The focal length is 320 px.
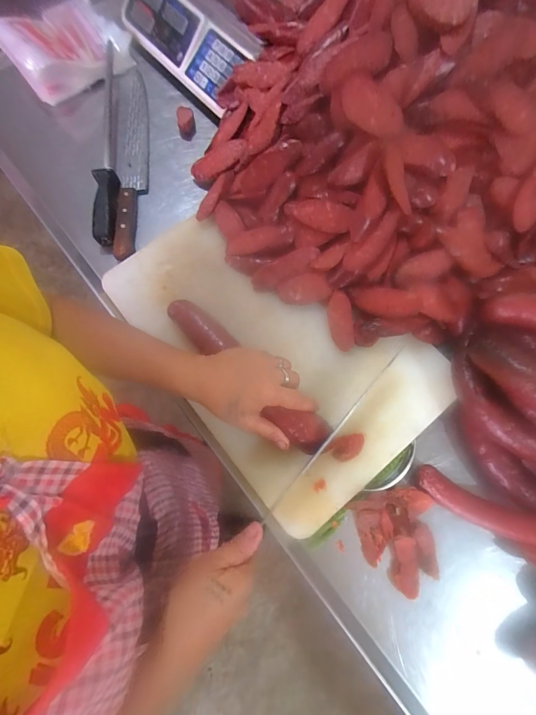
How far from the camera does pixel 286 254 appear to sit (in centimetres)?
42.9

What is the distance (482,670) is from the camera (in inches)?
13.48

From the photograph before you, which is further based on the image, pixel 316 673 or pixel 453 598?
pixel 316 673

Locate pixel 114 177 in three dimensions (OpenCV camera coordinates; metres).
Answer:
(-0.241, -0.282, 0.497)

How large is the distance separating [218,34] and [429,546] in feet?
2.67

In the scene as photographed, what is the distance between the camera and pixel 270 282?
1.448ft

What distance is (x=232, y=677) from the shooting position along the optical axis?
1.03 metres

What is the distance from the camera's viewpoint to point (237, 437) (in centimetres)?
39.1

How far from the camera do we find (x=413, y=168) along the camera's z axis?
0.38m

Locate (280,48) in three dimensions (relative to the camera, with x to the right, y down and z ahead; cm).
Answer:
(1.8, -46.0, 47.0)

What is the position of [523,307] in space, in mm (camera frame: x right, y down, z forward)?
(283, -55, 350)

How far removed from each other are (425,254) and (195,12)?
1.807ft

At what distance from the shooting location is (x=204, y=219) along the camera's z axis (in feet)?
1.55

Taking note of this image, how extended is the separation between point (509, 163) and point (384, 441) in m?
0.39

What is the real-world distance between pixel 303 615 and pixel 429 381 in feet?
3.50

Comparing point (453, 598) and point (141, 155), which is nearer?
point (453, 598)

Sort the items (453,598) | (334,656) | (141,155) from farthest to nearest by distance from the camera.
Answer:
(334,656) > (141,155) > (453,598)

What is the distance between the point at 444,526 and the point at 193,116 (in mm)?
728

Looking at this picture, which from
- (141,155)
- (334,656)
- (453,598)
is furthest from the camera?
(334,656)

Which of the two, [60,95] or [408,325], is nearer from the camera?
[408,325]

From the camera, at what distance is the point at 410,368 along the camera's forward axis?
0.41 m

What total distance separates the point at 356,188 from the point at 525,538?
43.9cm

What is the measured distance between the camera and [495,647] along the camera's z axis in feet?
1.16
